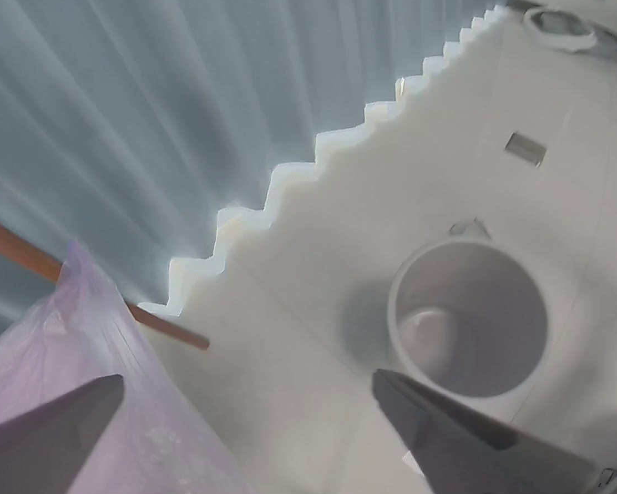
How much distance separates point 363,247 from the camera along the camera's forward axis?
707mm

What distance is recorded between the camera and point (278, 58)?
0.566m

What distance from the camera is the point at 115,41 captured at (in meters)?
0.352

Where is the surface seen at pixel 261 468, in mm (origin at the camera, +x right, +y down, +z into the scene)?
(-71, 437, 482)

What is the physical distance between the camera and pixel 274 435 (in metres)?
0.514

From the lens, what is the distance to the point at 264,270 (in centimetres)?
71.7

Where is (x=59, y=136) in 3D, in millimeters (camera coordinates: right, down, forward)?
(-419, -193, 353)

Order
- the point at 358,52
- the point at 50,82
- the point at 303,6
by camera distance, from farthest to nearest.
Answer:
the point at 358,52
the point at 303,6
the point at 50,82

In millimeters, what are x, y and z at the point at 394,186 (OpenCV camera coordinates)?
(238, -163, 786)

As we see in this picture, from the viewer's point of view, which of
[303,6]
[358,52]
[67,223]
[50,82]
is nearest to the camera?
[50,82]

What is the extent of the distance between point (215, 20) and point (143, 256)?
546 mm

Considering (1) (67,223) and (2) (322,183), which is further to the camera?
(2) (322,183)

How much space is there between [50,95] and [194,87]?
0.826 feet

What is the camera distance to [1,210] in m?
0.298

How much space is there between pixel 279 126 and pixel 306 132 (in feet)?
0.244

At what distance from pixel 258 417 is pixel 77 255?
19.03 inches

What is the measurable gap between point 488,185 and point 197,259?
80.1 centimetres

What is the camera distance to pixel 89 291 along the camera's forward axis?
0.202m

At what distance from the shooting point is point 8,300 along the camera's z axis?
35.0 centimetres

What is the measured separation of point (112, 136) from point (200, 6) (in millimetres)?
297

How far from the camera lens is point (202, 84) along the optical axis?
0.446m

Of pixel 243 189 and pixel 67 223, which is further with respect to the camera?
pixel 243 189

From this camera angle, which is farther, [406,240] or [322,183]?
[322,183]
